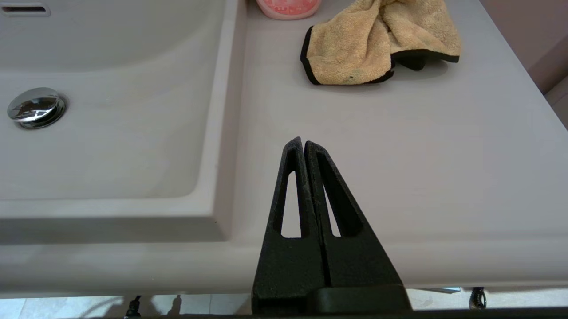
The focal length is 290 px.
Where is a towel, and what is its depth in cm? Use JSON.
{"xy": [377, 42], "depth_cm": 32.2}
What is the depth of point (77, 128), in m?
0.375
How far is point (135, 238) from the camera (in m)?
0.225
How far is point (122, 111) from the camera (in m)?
0.380
